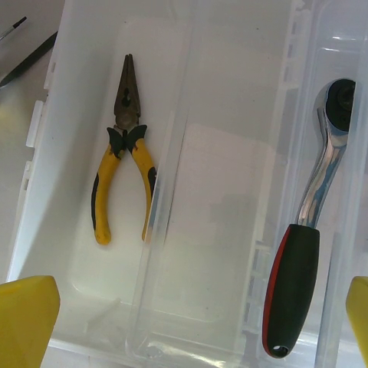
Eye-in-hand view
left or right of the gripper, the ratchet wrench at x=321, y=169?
Looks like right.
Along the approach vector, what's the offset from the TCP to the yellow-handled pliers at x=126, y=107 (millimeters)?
Roughly 186 millimeters.
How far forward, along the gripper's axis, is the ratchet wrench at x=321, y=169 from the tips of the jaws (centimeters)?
7.8 centimeters along the approach axis.
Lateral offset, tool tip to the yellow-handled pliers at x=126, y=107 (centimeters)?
6.4 centimeters to the left or so.
